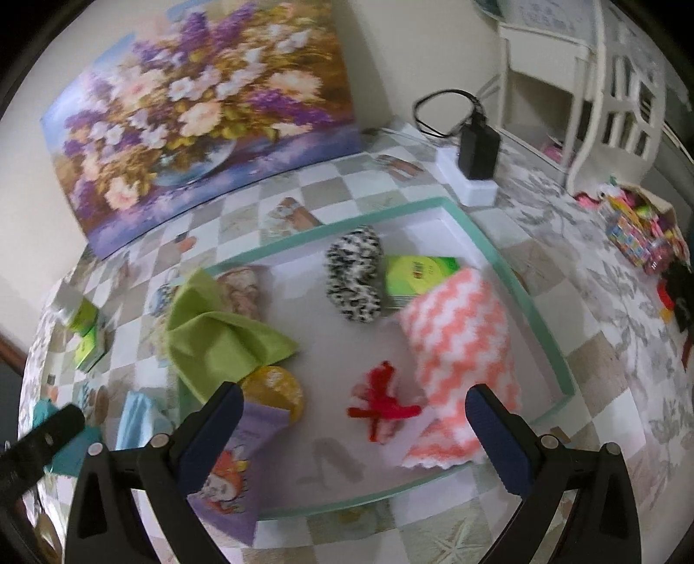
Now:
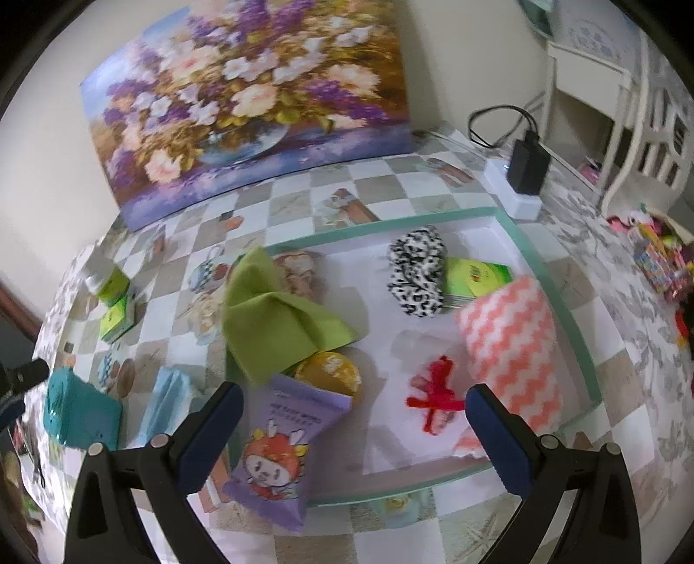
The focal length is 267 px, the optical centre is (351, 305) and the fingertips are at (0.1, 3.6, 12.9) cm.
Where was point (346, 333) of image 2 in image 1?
[285, 346]
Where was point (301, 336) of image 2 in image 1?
[242, 352]
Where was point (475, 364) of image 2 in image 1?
[418, 368]
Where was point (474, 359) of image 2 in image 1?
[416, 363]
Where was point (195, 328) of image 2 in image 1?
[156, 352]
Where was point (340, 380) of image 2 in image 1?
[281, 394]
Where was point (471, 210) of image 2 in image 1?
[416, 203]
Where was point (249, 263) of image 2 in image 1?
[189, 285]
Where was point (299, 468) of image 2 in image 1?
[242, 483]
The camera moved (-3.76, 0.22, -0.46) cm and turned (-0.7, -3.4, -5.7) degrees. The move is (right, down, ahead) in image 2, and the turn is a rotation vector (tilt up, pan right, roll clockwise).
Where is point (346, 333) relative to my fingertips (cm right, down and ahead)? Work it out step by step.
Same point in image 1: (285, 346)
Lens distortion: small
Without the rotation = (285, 346) rotated by (0.7, 3.4, 5.7) degrees = (298, 336)
Parallax in x = 298 − 346 = -48 px
Pixels from centre = 298 − 351 = -53 px
Depth = (focal length × move right − pixels from centre × move ahead) / parallax = (267 × (-3.76) − (-53) × (-0.46)) / (-48) = (-1003.92 − 24.38) / (-48) = -1028.3 / (-48) = 21.4 cm
Right of the camera = (x − centre x) × depth / focal length = (346 − 351) × 21.4 / 267 = -0.4 cm
Down from the camera = (y − centre y) × depth / focal length = (333 − 305) × 21.4 / 267 = 2.2 cm
Offset = (right, down, depth) − fingertips = (-0.4, 2.2, 21.4) − (0.1, 3.6, 12.9) = (-0.5, -1.4, 8.5) cm
Between the fingers? no
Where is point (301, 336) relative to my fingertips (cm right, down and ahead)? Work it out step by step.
Same point in image 1: (242, 352)
Lens distortion: too large to triangulate
Estimated depth ≈ 20.1 cm
Right of the camera = (x − centre x) × depth / focal length = (301 − 351) × 20.1 / 267 = -3.8 cm
Down from the camera = (y − centre y) × depth / focal length = (336 − 305) × 20.1 / 267 = 2.3 cm
Offset = (right, down, depth) − fingertips = (-3.8, 2.3, 20.1) − (0.1, 3.6, 12.9) = (-3.9, -1.3, 7.2) cm
Between the fingers? no
